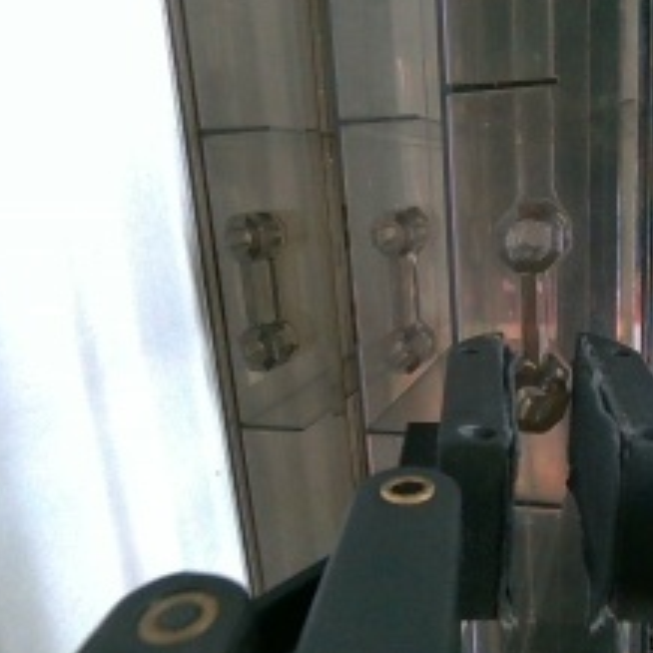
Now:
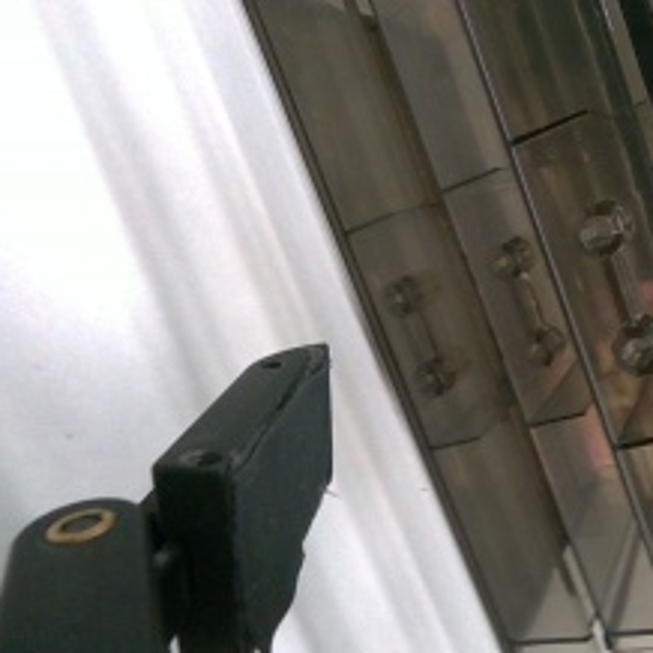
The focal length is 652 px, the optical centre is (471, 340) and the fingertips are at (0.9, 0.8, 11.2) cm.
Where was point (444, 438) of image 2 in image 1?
[260, 419]
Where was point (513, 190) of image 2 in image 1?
[431, 149]
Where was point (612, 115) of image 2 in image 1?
[588, 100]
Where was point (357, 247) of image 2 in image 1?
[212, 155]
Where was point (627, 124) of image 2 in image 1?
[599, 118]
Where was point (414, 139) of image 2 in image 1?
[325, 44]
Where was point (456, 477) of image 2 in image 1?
[263, 468]
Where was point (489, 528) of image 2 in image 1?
[285, 535]
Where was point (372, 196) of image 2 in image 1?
[251, 98]
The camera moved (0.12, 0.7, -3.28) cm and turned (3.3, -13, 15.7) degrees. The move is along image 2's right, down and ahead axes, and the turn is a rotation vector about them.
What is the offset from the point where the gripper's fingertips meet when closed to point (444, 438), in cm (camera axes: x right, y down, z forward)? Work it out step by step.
Same point in image 1: (260, 419)
Lens distortion: small
With the camera's turn undone = (260, 419) rotated by (-3.3, 13, -15.7) degrees = (445, 486)
Disparity in y = 486 - 438 = 48 px
Pixels from centre = 486 - 340 = 146 px
Depth = (focal length * move down - pixels from centre * move ahead) / disparity = (652 * 0.7 - 146 * (-3.28)) / 48 = (456.4 - (-478.88)) / 48 = 935.28 / 48 = 19.5 cm
Right of the camera = (x - centre x) * depth / focal length = (444 - 471) * 19.5 / 652 = -0.8 cm
Down from the camera = (y - centre y) * depth / focal length = (438 - 340) * 19.5 / 652 = 2.9 cm
Offset = (right, down, depth) - fingertips = (-0.8, 2.9, 19.5) - (0.9, 0.8, 11.2) = (-1.7, 2.1, 8.3) cm
Would the fingertips close on that exact spot? no
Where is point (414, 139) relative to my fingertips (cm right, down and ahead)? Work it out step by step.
Same point in image 1: (325, 44)
Lens distortion: small
With the camera's turn undone = (325, 44) rotated by (-3.3, 13, -15.7) degrees = (410, 125)
Disparity in y = 125 - 139 = -14 px
Pixels from centre = 125 - 340 = -215 px
Depth = (focal length * move down - pixels from centre * move ahead) / disparity = (652 * 0.7 - (-215) * (-3.28)) / (-14) = (456.4 - 705.2) / (-14) = -248.8 / (-14) = 17.8 cm
Right of the camera = (x - centre x) * depth / focal length = (414 - 471) * 17.8 / 652 = -1.6 cm
Down from the camera = (y - centre y) * depth / focal length = (139 - 340) * 17.8 / 652 = -5.5 cm
Offset = (right, down, depth) - fingertips = (-1.6, -5.5, 17.8) - (0.9, 0.8, 11.2) = (-2.5, -6.3, 6.6) cm
Would the fingertips close on that exact spot? no
